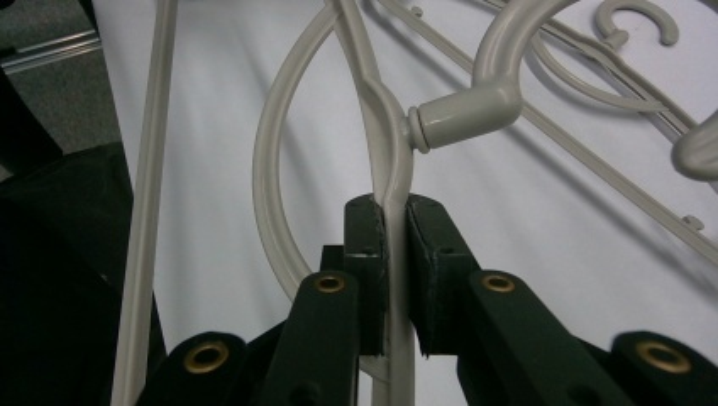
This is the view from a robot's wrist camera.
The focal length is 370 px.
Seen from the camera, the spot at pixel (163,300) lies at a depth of 0.20 metres.
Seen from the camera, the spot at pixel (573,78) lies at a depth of 0.26 metres.
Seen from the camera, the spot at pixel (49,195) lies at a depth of 0.34 metres.
